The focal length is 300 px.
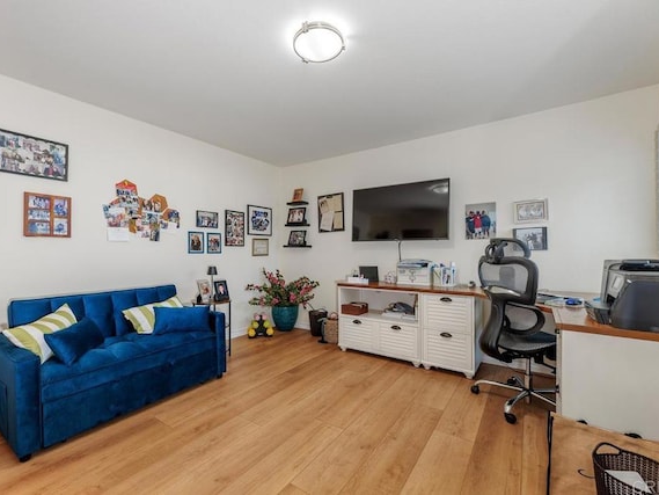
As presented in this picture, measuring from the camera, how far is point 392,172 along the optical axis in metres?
3.88

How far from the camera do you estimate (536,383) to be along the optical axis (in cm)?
284

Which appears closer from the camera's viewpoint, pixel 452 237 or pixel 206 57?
pixel 206 57

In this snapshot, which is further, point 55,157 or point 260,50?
point 55,157

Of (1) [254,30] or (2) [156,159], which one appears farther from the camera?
(2) [156,159]

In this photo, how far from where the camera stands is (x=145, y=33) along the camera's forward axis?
184 centimetres

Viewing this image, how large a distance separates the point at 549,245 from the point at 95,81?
416 cm

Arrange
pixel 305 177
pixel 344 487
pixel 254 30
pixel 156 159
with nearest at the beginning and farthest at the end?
pixel 344 487 < pixel 254 30 < pixel 156 159 < pixel 305 177

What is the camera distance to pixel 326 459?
5.72 feet

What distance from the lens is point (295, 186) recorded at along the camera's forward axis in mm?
4726

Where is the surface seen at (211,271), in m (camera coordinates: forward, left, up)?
(3.46, 1.37, -0.28)

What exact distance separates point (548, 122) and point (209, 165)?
3.72 m

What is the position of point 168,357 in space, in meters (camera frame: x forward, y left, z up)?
(2.38, 1.29, -0.88)

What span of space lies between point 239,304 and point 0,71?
3117 mm

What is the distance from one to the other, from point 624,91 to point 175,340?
429 centimetres

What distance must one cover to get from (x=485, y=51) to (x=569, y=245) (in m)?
1.89

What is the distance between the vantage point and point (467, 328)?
2848 millimetres

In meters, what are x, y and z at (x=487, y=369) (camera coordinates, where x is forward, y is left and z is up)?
(3.09, -1.57, -1.22)

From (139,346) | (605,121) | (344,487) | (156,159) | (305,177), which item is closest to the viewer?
(344,487)

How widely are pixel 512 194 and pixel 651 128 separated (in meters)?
1.06

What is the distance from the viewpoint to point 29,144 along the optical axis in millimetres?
2392

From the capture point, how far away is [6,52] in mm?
2004

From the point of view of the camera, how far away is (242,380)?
2.75 metres
